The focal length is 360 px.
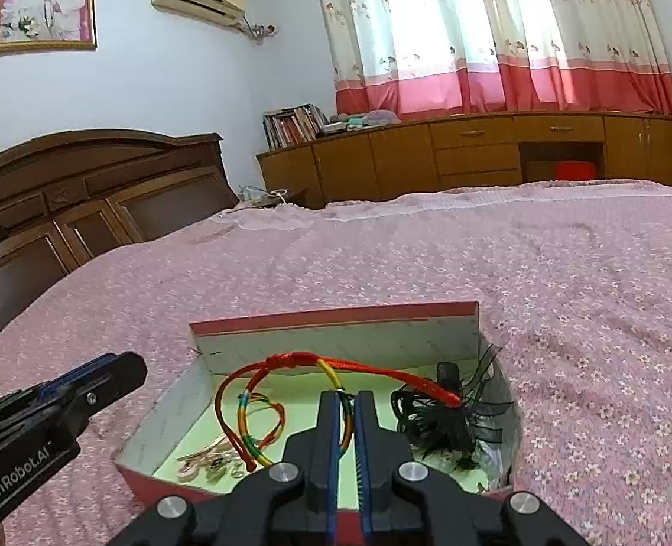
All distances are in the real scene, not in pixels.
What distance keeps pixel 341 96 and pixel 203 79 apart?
0.994 m

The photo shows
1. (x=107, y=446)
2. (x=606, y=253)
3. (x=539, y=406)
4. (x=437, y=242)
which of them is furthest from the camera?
(x=437, y=242)

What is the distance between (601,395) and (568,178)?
2152mm

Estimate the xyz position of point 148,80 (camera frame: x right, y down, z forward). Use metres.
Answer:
(-0.922, -0.977, 1.442)

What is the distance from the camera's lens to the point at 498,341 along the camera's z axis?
1.043 feet

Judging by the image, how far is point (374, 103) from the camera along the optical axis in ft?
7.709

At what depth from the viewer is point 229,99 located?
82.45 inches

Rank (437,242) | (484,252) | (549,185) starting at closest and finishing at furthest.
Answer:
(484,252) < (437,242) < (549,185)

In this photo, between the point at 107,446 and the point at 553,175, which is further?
the point at 553,175

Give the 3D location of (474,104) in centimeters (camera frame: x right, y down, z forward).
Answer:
(91.3, -115.9, 213.5)

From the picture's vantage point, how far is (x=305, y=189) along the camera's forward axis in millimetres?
2340

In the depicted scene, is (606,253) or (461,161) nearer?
(606,253)

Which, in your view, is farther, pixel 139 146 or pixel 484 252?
pixel 139 146

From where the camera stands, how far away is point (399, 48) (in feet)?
7.106

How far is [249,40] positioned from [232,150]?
102.6cm

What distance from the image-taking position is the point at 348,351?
30.9 centimetres

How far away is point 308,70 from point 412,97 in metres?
0.793

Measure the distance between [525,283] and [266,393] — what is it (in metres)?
0.314

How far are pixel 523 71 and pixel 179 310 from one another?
245.9 cm

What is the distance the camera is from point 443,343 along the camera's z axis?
0.284 metres

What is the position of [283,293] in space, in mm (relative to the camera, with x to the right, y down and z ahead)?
(-77, 30, 528)

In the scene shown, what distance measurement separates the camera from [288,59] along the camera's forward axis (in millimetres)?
2411

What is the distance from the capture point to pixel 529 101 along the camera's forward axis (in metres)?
1.972
